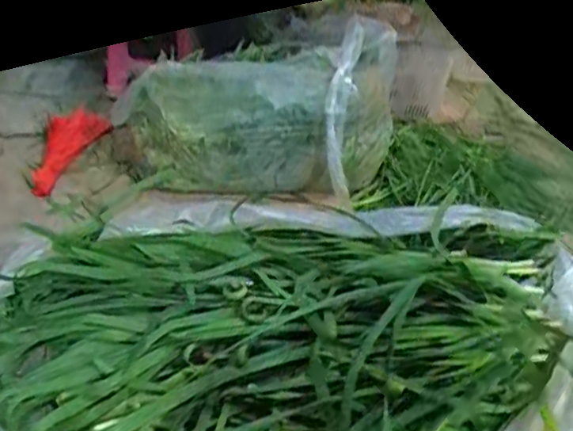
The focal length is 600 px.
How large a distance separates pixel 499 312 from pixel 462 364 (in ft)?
0.282

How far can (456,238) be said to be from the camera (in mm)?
719

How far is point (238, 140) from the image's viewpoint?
3.904 ft

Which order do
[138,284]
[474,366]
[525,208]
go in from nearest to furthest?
[138,284] < [474,366] < [525,208]

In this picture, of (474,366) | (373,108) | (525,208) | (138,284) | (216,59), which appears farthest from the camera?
(525,208)

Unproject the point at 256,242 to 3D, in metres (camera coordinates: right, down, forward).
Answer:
(-0.027, 0.024, 0.524)

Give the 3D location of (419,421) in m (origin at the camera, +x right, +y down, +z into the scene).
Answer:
(0.110, 0.171, 0.497)

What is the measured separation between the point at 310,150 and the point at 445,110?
70.4 centimetres

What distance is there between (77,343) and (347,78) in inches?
34.61

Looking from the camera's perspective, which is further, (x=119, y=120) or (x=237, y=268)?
(x=119, y=120)

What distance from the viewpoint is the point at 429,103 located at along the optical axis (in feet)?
5.939

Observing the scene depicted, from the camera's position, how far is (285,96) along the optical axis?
1.186 metres

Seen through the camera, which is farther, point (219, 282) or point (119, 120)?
point (119, 120)

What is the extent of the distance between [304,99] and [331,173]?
164 millimetres

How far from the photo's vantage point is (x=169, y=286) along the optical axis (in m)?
0.482

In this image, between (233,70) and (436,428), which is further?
(233,70)

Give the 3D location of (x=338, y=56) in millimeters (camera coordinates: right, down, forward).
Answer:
(105, -321, 1208)

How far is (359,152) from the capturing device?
126.3cm

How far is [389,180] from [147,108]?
568 millimetres

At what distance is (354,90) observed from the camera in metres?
1.191

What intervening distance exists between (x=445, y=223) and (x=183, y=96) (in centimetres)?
61.3

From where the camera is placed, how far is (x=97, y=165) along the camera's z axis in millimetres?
1285

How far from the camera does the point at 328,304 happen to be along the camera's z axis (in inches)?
18.88
